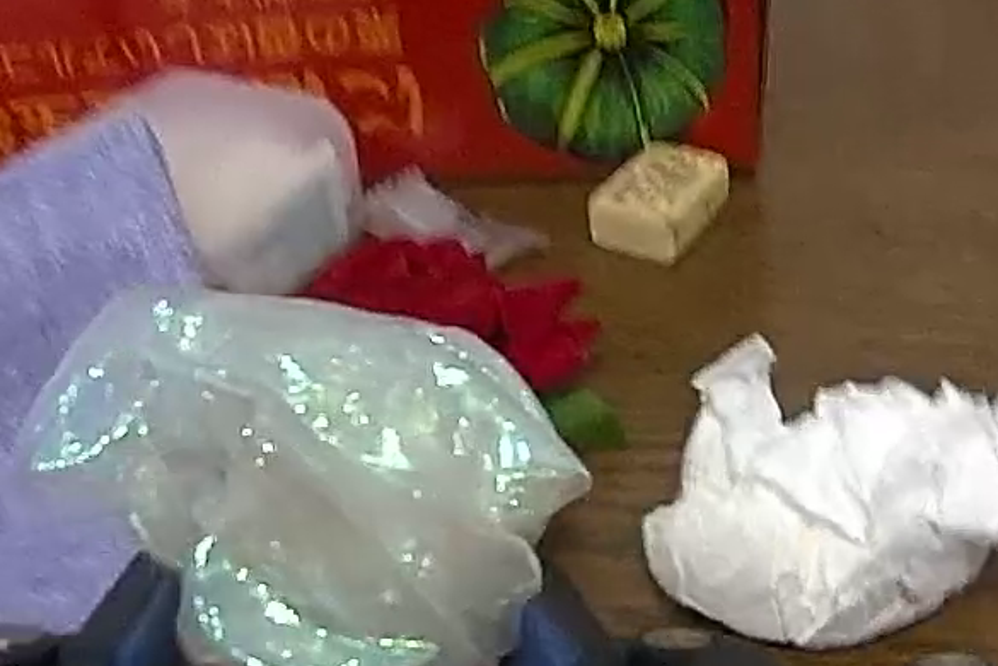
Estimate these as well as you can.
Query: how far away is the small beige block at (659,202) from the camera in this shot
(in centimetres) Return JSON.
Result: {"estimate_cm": 28.1}
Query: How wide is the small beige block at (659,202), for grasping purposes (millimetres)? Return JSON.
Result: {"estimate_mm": 28}
